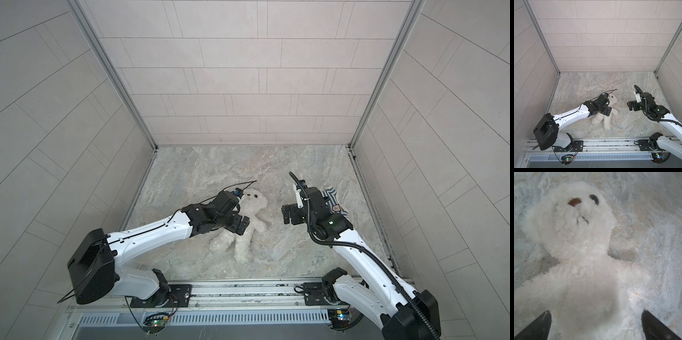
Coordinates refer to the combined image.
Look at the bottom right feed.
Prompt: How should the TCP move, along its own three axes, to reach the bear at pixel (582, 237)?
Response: Left: 0.015 metres / up: 0.061 metres / forward: 0.053 metres

